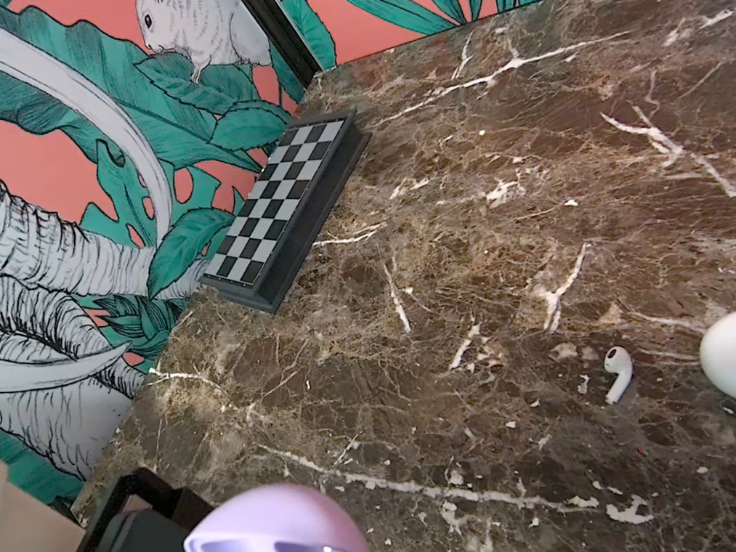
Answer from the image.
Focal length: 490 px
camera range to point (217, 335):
58 cm
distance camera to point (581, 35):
52 cm
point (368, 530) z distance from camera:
35 cm
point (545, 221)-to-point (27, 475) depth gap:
13 cm
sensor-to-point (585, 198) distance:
42 cm
